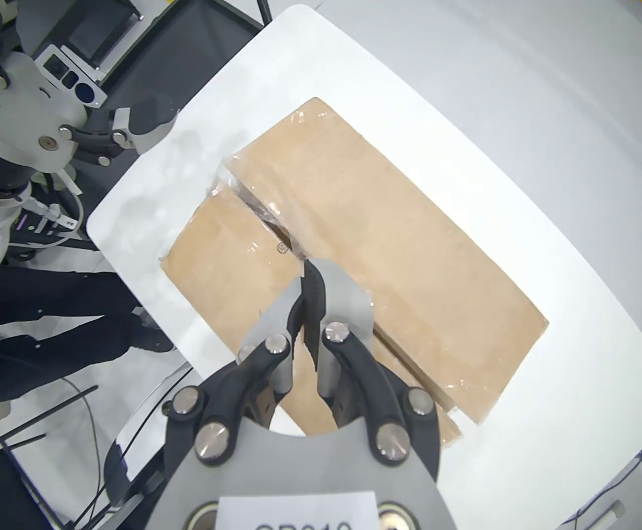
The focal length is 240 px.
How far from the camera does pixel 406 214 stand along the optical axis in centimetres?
22.8

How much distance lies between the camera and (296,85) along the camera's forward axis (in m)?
0.413

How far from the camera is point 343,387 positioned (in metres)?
0.078

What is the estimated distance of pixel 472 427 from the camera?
362 millimetres

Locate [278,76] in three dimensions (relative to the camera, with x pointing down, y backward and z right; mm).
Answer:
(-340, -418, -64)

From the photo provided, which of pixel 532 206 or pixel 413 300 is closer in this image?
pixel 413 300

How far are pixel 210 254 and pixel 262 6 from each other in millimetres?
684

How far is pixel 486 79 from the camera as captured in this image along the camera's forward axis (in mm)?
985

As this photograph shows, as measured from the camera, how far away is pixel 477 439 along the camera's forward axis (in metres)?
0.361

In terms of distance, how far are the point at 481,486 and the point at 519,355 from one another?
322mm

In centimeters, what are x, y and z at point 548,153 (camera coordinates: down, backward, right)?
(-47.8, -94.4, 100.4)

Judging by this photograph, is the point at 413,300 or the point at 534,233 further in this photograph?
the point at 534,233

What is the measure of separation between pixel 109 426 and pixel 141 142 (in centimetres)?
166.3

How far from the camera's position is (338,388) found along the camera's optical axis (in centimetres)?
8.2

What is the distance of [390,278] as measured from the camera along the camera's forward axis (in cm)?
22.4

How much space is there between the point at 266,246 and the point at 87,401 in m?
1.672

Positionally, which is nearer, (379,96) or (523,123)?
(379,96)

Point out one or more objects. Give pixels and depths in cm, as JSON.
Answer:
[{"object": "box", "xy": [402, 240], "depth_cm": 22.6}]
